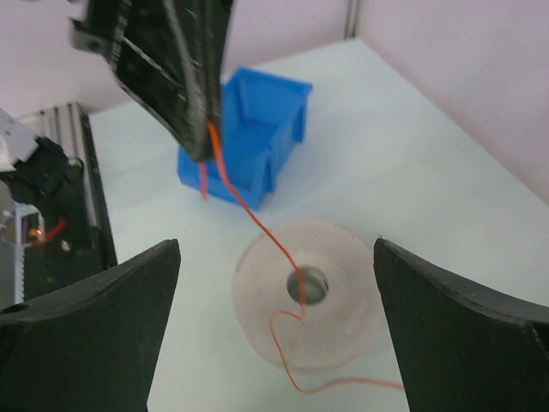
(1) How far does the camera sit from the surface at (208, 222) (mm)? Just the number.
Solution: 571
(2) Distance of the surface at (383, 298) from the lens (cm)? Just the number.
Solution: 13.6
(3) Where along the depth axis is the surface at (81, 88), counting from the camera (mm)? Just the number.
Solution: 746
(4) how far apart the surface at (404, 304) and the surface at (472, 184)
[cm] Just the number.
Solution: 58.4
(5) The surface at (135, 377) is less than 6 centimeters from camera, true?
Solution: no
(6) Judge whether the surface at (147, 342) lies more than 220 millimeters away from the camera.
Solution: no
